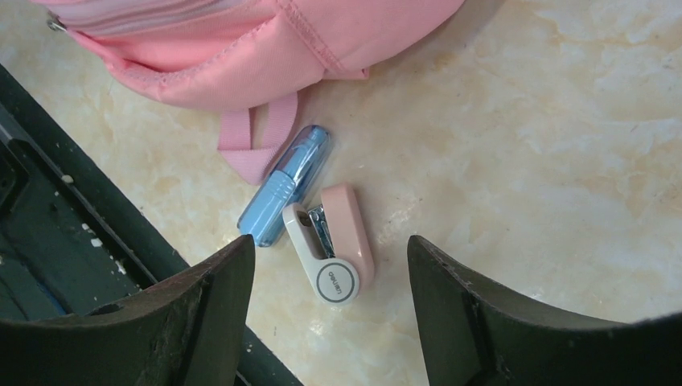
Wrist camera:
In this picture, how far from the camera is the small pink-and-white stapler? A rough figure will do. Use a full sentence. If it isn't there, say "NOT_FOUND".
Looking through the camera, the small pink-and-white stapler is about 192 millimetres away.
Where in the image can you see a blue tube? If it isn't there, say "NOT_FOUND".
[283, 196]
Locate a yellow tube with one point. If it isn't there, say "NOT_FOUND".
NOT_FOUND
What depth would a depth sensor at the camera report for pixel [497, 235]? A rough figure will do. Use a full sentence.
From the lens, pixel [497, 235] is about 190 millimetres away.
